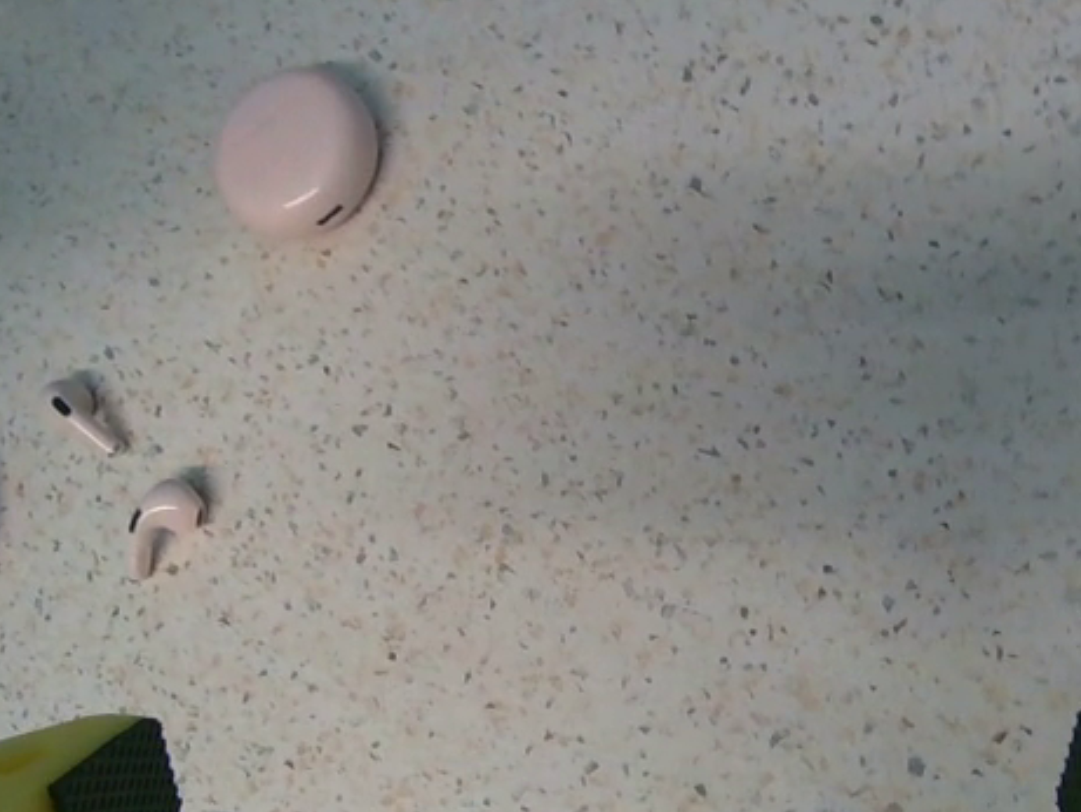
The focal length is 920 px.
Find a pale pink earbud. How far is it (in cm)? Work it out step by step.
Location: (172, 505)
Opposite edges: (132, 549), (193, 491)
Span in the image = √((193 − 132)² + (549 − 491)²) = 84 px
Real span ≈ 2.3 cm
Distance = focal length × real span ÷ span in the image = 920 × 2.3 ÷ 84 = 25.2 cm
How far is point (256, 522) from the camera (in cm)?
25.6
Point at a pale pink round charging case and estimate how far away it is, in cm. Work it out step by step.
Location: (298, 141)
Opposite edges: (221, 192), (372, 117)
Span in the image = √((372 − 221)² + (192 − 117)²) = 169 px
Real span ≈ 4.8 cm
Distance = focal length × real span ÷ span in the image = 920 × 4.8 ÷ 169 = 26.1 cm
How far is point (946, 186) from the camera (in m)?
0.212
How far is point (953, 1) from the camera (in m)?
0.219
